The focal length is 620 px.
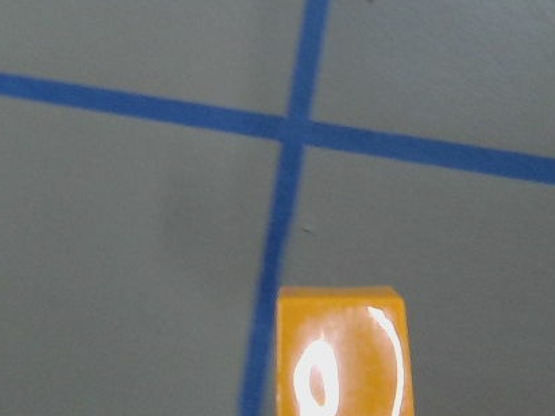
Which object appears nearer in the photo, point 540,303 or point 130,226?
point 540,303

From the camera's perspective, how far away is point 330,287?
248mm

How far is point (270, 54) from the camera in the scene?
0.832 ft

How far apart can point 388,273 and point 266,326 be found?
5.2cm

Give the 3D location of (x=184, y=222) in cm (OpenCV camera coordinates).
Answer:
(-3.8, 0.6, 25.6)

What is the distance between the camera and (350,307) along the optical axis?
0.150 meters

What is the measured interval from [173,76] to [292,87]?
0.166ft

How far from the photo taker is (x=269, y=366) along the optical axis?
9.74 inches

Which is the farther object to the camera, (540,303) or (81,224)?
(81,224)

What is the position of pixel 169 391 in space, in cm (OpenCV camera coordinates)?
(-4.3, 7.3, 25.3)

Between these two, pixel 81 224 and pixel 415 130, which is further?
pixel 81 224

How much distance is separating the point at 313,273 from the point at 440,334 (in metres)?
0.053

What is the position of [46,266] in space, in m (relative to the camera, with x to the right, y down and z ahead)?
(-0.097, 0.025, 0.265)

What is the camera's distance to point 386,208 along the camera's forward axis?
243 millimetres

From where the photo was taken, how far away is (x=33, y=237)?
0.875 feet

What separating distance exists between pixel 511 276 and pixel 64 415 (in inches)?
7.36

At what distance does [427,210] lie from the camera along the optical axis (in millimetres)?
240

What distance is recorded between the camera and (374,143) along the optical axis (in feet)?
0.804

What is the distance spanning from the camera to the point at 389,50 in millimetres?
246

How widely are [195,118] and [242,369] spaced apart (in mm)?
103

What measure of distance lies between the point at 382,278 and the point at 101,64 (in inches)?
5.80
